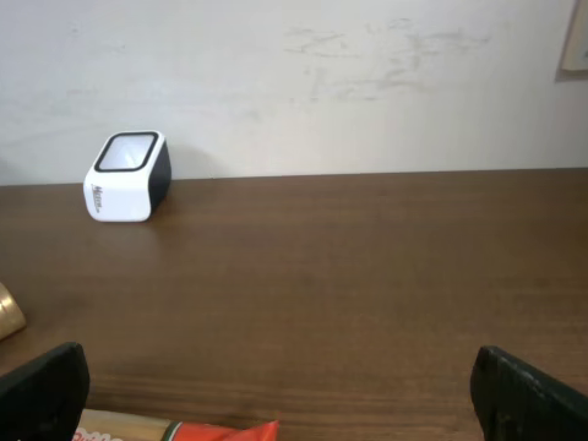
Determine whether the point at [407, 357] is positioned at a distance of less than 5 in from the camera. No
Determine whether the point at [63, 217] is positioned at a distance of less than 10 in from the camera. No
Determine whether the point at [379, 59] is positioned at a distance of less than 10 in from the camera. No
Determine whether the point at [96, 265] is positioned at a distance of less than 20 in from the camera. Yes
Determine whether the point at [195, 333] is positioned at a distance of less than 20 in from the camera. Yes
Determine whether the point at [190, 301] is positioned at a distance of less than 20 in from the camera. Yes
